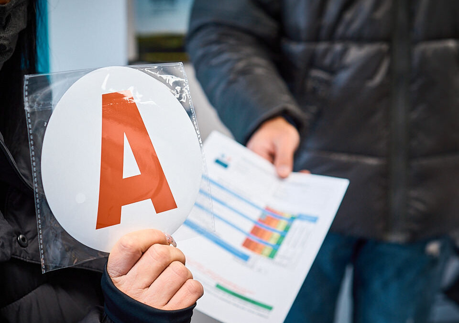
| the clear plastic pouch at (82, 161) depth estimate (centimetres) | 55.0 |
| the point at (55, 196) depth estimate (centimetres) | 55.8 |
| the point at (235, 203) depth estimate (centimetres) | 81.3 |
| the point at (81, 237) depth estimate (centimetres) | 56.7 |
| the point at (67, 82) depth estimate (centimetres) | 56.6 |
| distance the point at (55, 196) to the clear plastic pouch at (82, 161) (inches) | 1.7 |
